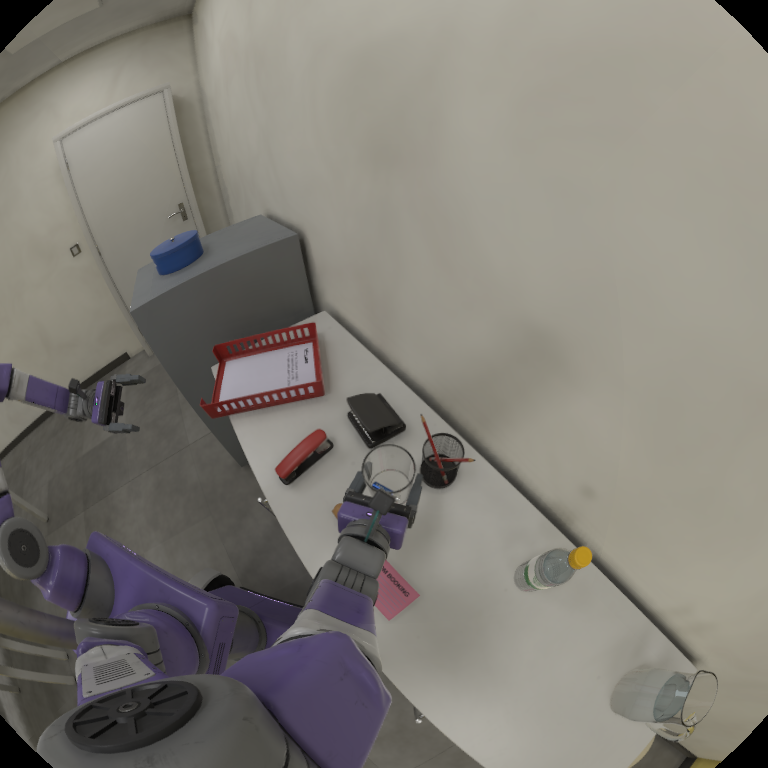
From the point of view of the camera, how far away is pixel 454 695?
0.325 meters

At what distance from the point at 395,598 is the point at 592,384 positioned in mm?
489

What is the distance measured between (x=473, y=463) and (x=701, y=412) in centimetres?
48.5

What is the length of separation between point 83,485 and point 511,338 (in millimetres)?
2549

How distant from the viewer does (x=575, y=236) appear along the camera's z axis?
281 mm

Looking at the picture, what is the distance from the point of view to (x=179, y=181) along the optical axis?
4.934ft

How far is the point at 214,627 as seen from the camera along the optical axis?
1.048 feet

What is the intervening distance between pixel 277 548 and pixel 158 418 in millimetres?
1272

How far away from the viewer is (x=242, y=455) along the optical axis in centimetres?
140.0

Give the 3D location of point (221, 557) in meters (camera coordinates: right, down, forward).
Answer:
(-0.756, 0.807, 1.122)

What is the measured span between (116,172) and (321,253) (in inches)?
76.24

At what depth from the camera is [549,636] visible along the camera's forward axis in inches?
14.82

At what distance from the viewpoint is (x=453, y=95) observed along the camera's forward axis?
0.280 meters

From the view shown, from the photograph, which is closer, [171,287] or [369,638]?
[369,638]

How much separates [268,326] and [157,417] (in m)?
1.336

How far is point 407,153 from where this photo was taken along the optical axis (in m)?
0.413

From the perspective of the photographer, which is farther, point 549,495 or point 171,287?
point 171,287

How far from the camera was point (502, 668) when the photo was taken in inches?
13.79

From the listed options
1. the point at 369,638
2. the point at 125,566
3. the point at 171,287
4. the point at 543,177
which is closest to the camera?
the point at 369,638

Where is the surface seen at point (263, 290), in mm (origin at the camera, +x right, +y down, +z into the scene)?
(-423, -328, 982)

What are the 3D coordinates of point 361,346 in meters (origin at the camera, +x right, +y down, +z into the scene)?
(-0.068, -0.114, 0.923)

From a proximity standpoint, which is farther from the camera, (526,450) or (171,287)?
(171,287)

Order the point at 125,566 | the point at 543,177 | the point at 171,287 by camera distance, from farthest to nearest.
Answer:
1. the point at 171,287
2. the point at 125,566
3. the point at 543,177
